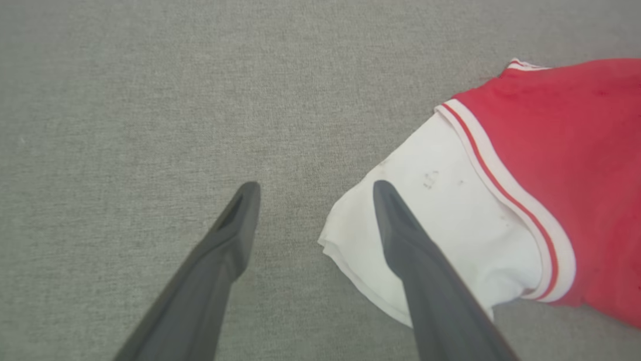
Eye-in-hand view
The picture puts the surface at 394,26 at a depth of 237 millimetres.
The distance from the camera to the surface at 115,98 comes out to 193 millimetres.
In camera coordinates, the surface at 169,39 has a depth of 216 millimetres.
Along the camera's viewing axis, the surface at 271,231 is 167 millimetres out.
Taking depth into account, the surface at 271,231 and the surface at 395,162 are 88 millimetres apart.
